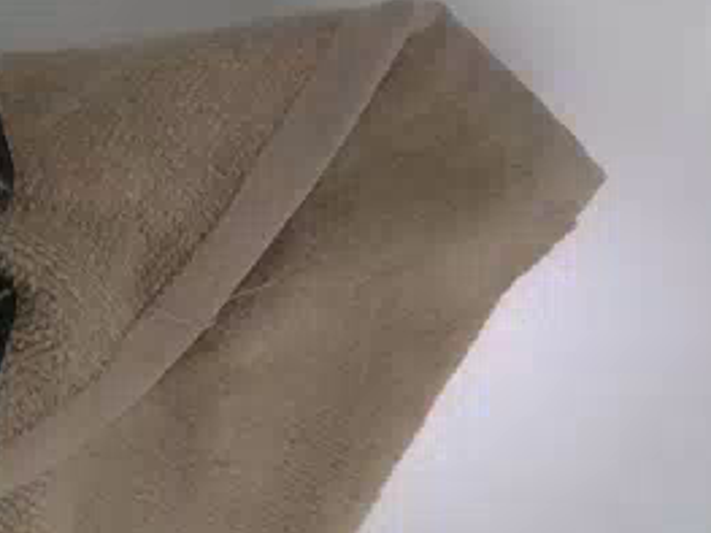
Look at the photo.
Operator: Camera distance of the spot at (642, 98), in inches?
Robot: 15.6 in
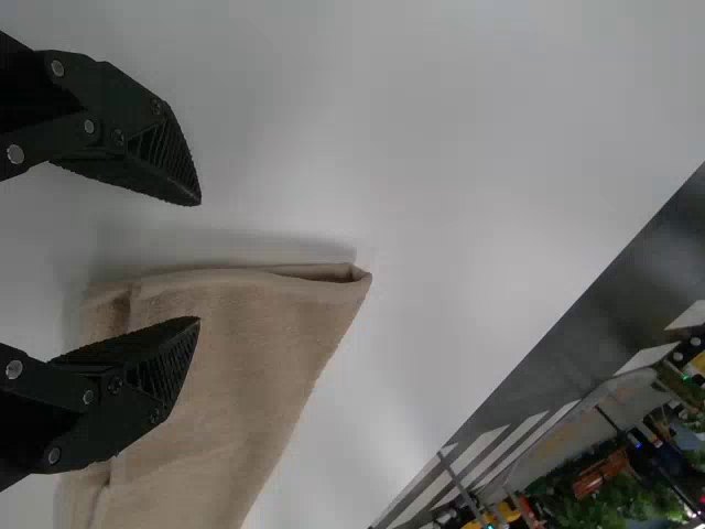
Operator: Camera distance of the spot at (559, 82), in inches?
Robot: 10.9 in
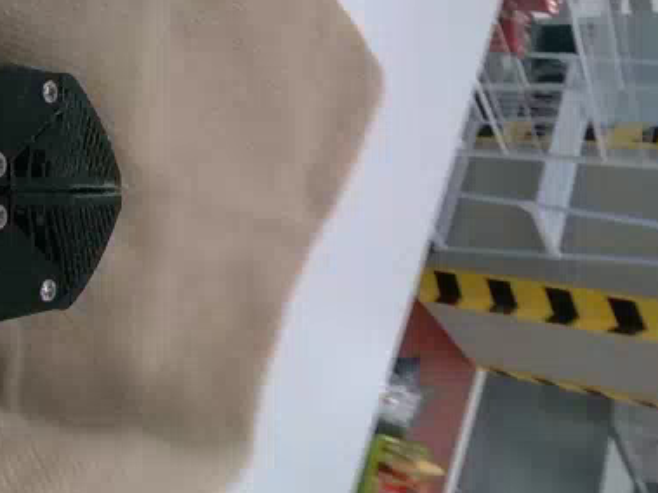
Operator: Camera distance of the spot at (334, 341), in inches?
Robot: 15.7 in
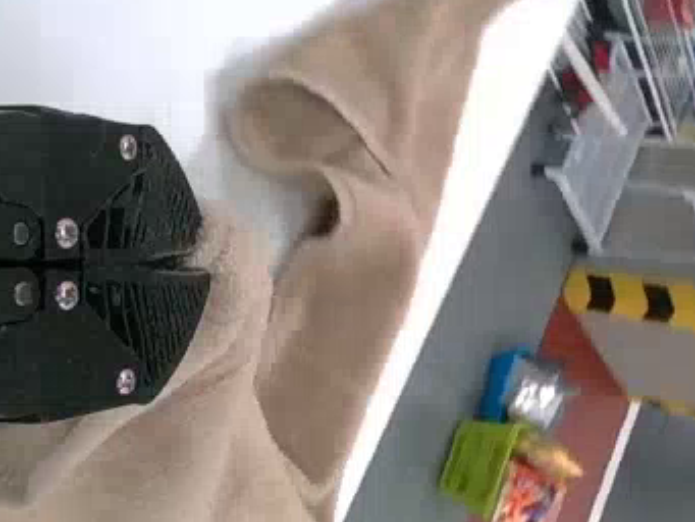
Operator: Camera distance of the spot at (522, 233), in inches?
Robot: 88.1 in
